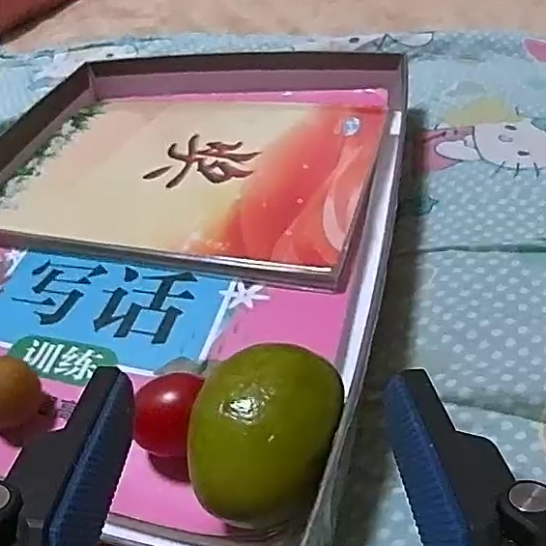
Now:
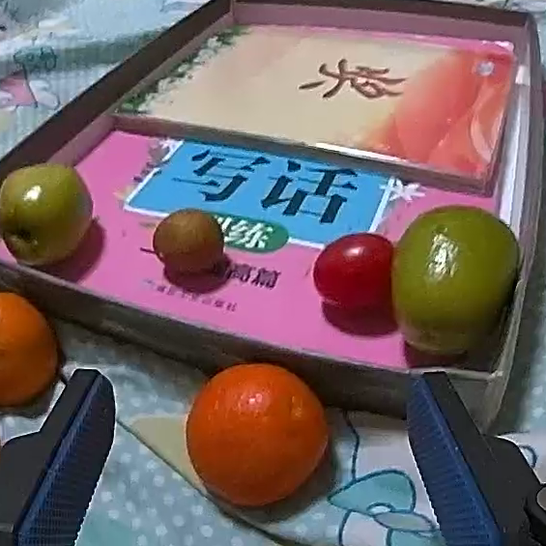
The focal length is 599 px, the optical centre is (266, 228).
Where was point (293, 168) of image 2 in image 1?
[130, 277]
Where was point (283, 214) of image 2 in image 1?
[115, 336]
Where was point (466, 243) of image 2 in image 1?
[276, 390]
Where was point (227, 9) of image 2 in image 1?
[86, 85]
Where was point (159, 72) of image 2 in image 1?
[9, 171]
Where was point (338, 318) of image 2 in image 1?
[158, 463]
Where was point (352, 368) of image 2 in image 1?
out of view
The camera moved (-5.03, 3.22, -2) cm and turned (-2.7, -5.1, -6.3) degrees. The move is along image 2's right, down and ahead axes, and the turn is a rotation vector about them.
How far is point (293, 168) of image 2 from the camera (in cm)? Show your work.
Match in image 1: (130, 277)
Lens distortion: small
Corrected for the turn = (130, 277) rotated by (2.7, 5.1, 6.3) degrees = (182, 236)
Parallax in x = 182 - 293 = -111 px
Pixels from centre = 182 - 266 = -84 px
Depth = (focal length · move right - pixels from centre · move ahead) / parallax = (599 · (-5.03) - (-84) · (-2)) / (-111) = (-3012.97 - 168) / (-111) = -3180.97 / (-111) = 28.7 cm
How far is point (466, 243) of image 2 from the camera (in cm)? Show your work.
Match in image 1: (276, 390)
Lens distortion: too large to triangulate
Estimated depth ≈ 17.2 cm
